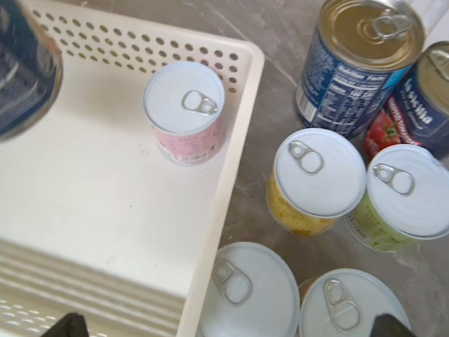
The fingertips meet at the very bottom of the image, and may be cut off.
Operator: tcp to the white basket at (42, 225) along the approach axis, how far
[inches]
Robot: 6.7 in
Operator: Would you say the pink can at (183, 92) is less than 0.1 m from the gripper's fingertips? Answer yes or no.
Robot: no
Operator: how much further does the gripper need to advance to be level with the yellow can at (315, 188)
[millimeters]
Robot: 147 mm
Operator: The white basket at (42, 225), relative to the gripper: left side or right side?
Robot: left
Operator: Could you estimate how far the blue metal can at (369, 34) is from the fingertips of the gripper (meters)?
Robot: 0.238 m
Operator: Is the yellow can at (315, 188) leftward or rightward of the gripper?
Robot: right
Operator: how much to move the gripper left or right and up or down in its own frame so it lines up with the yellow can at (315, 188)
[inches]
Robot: right: 2.9 in and down: 1.7 in
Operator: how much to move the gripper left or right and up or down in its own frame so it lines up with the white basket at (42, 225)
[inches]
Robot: left: 6.9 in and down: 3.8 in
